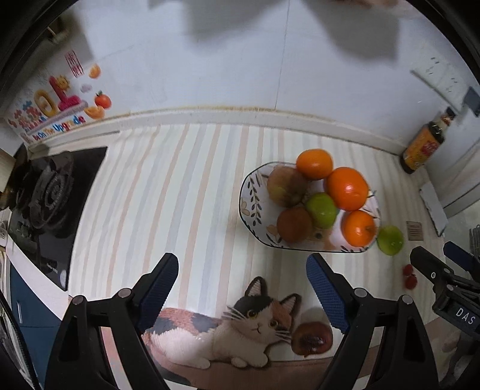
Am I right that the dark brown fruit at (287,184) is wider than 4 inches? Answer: No
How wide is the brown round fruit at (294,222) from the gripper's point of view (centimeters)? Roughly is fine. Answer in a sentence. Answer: To grasp the brown round fruit at (294,222), the gripper must open about 5 centimeters.
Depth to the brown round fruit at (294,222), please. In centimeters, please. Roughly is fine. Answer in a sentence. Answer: In this image, the depth of the brown round fruit at (294,222) is roughly 25 centimeters.
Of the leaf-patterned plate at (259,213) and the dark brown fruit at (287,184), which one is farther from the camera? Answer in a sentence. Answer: Looking at the dark brown fruit at (287,184) and the leaf-patterned plate at (259,213), the one further back is the leaf-patterned plate.
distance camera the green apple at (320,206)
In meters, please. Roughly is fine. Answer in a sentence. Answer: The green apple at (320,206) is at a depth of 0.26 meters.
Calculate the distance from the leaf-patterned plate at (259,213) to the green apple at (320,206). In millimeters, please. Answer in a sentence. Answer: The Euclidean distance from the leaf-patterned plate at (259,213) to the green apple at (320,206) measures 101 millimeters.
